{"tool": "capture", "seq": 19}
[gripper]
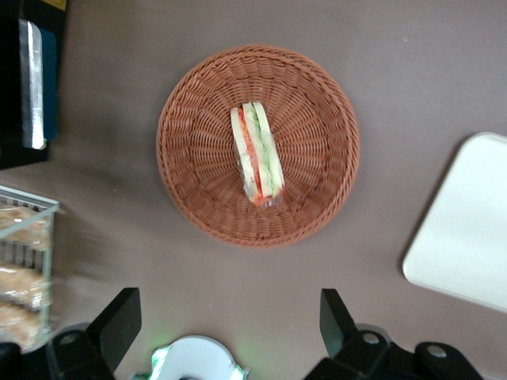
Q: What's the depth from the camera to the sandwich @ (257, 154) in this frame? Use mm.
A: I'd estimate 405 mm.
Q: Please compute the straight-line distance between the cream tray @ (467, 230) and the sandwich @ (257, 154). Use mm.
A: It comes to 376 mm.
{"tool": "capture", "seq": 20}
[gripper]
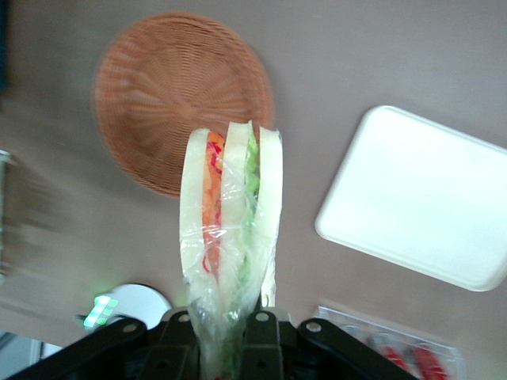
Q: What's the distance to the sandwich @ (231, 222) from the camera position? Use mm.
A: Roughly 126 mm from the viewpoint.
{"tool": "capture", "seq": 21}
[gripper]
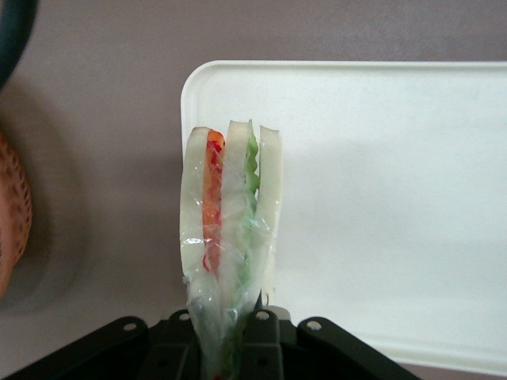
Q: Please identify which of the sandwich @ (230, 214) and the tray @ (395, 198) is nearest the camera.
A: the sandwich
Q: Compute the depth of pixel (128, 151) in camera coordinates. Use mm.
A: I'd estimate 291 mm.
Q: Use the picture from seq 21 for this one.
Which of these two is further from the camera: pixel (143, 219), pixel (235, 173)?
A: That would be pixel (143, 219).
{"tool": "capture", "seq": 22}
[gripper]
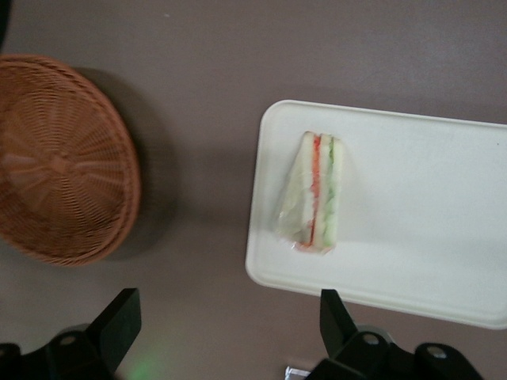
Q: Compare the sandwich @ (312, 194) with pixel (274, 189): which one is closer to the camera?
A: The sandwich @ (312, 194) is in front.
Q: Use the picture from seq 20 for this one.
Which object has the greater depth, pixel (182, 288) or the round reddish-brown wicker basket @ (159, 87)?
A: Pixel (182, 288), by depth.
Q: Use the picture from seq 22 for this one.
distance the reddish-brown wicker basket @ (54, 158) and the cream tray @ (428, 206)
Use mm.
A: Approximately 526 mm.
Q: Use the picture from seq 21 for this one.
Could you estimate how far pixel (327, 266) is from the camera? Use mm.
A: 289 mm, roughly.
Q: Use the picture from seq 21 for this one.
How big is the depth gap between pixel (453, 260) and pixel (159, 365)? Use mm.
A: Depth difference is 185 mm.
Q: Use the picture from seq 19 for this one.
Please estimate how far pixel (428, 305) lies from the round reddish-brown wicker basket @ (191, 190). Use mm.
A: I'd say 467 mm.
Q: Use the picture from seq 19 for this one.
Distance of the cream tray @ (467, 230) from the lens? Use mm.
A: Roughly 500 mm from the viewpoint.
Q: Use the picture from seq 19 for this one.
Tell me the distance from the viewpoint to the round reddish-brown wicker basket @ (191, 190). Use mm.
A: I'd say 497 mm.
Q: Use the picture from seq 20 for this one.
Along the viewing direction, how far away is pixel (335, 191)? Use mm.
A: I'd say 573 mm.
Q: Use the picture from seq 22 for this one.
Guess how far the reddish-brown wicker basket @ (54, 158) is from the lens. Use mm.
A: It's about 453 mm away.
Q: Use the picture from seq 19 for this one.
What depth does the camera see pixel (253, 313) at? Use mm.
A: 592 mm.
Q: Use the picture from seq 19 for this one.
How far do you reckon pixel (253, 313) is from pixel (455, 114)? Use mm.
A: roughly 482 mm
